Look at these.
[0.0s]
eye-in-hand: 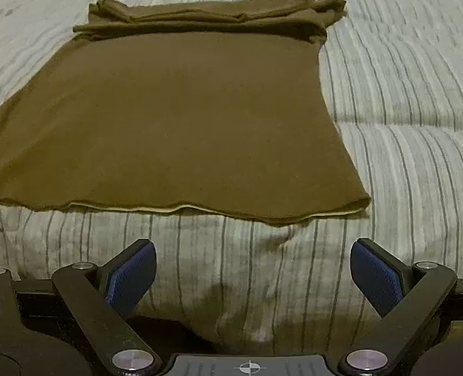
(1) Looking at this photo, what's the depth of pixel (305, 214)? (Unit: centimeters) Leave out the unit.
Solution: 27.4
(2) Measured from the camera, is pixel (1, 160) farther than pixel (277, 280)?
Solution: yes
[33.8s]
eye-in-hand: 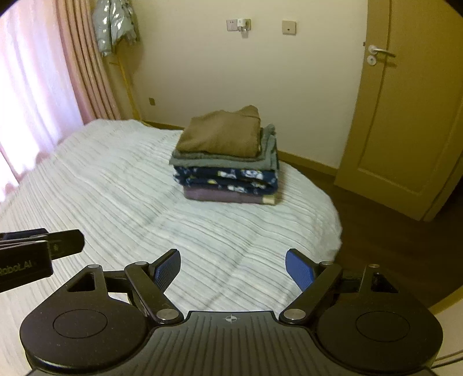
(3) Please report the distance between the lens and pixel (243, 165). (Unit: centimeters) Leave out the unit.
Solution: 57.0
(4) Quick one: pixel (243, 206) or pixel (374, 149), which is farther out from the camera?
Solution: pixel (374, 149)
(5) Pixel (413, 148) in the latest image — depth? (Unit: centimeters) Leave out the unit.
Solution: 94.2
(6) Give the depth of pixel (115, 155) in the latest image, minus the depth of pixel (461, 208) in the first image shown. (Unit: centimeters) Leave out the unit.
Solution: 66.6
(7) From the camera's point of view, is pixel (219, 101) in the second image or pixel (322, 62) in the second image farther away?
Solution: pixel (219, 101) in the second image
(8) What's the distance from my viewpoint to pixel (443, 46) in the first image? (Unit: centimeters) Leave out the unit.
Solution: 46.4
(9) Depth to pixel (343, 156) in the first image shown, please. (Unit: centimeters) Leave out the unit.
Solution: 29.9
